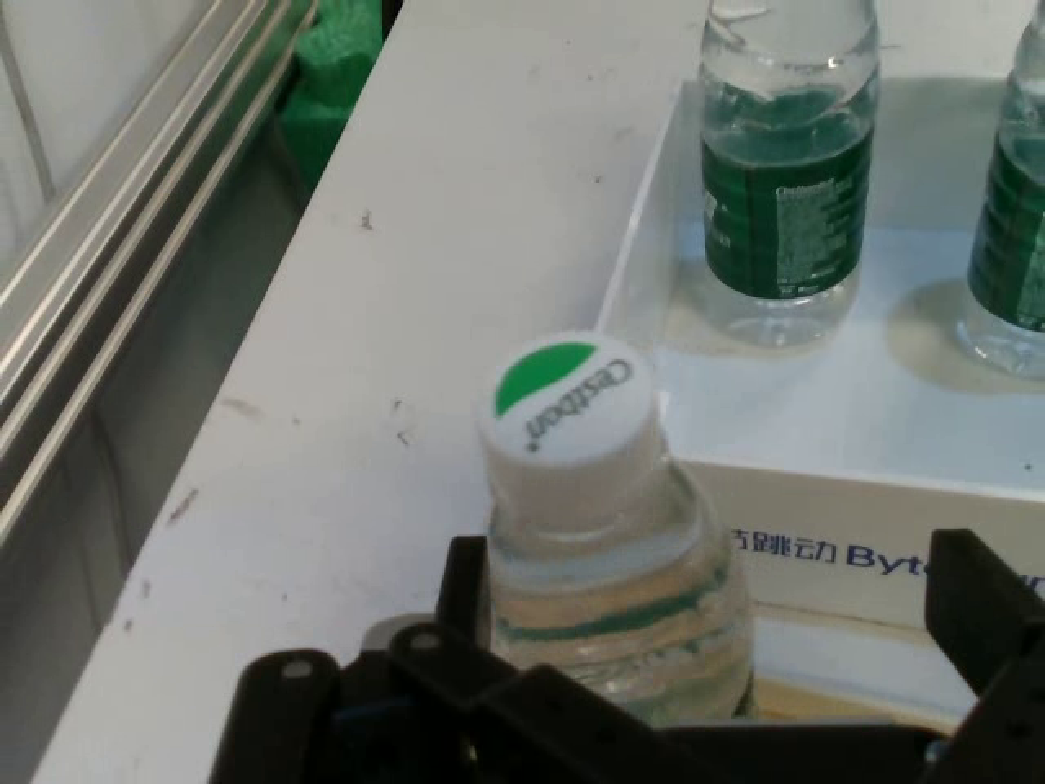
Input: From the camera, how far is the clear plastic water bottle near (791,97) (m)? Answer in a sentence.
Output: The distance between the camera and the clear plastic water bottle near (791,97) comes out to 0.318 m.
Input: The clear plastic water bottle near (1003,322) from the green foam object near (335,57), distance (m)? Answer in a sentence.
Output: Measured in 3D, the distance from the clear plastic water bottle near (1003,322) to the green foam object near (335,57) is 0.553 m.
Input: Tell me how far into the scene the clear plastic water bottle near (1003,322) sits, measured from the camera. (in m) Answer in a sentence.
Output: From the lens, the clear plastic water bottle near (1003,322) is about 0.363 m away.
